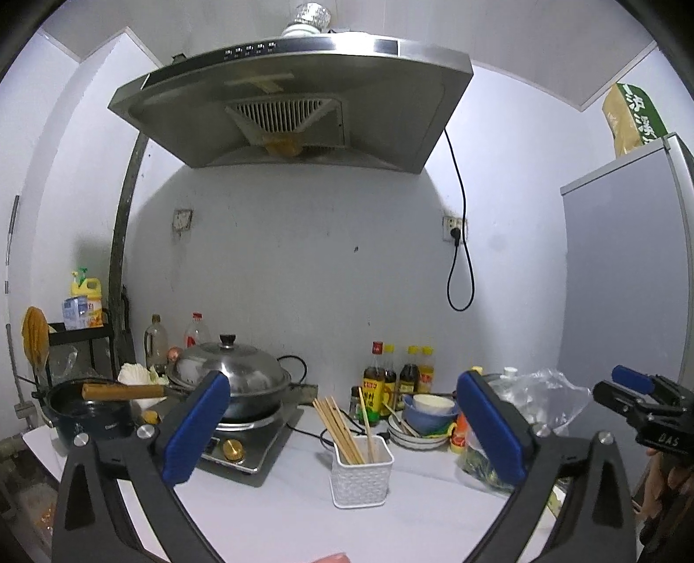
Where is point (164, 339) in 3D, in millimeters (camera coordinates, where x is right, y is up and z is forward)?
(-687, -210, 825)

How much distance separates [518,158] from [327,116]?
79.0cm

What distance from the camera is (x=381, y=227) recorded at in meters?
0.88

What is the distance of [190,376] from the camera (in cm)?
48.6

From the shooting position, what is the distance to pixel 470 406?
100 millimetres

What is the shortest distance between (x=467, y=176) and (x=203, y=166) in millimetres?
1025

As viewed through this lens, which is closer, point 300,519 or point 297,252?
point 300,519

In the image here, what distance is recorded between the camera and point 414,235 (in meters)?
0.87

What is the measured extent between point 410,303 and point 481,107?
909mm

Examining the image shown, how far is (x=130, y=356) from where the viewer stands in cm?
84.8

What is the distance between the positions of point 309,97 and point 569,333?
1.02 metres

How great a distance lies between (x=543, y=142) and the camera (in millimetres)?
863

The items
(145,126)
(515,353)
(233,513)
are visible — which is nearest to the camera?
(233,513)

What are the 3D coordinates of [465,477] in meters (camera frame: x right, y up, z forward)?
(0.276, -0.444, 0.450)

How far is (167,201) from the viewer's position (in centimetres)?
91.7

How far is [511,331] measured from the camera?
33.16 inches

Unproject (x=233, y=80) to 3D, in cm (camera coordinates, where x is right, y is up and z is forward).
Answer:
(-25.5, 46.5, 44.6)

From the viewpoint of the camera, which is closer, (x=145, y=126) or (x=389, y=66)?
(x=389, y=66)

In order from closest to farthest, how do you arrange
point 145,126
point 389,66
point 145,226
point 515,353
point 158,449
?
point 158,449 < point 389,66 < point 145,126 < point 515,353 < point 145,226

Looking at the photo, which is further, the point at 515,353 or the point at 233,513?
the point at 515,353

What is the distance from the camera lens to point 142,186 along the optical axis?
929 millimetres

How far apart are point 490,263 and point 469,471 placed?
680 millimetres

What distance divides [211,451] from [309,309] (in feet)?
1.80
